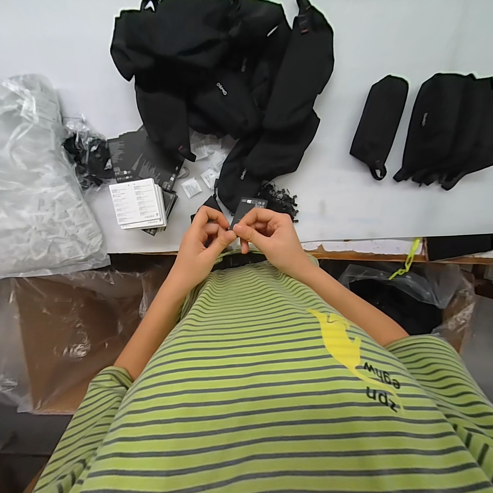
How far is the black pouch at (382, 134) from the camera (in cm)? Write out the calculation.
Endpoints: (399, 77), (372, 177)
Physical size ≈ 24.0 cm
Size in pixels = √((399 - 372)² + (177 - 77)²) = 104 px
Focal length ≈ 210 px
Depth = focal length · physical size / size in pixels = 210 · 24.0 / 104 = 48.5 cm
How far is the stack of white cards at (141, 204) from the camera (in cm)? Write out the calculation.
Endpoints: (114, 209), (163, 202)
Physical size ≈ 11.4 cm
Size in pixels = √((163 - 114)² + (209 - 202)²) = 49 px
Depth = focal length · physical size / size in pixels = 210 · 11.4 / 49 = 48.9 cm
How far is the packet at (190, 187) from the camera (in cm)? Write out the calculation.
Endpoints: (187, 180), (195, 195)
Physical size ≈ 4.5 cm
Size in pixels = √((195 - 187)² + (195 - 180)²) = 17 px
Depth = focal length · physical size / size in pixels = 210 · 4.5 / 17 = 55.6 cm
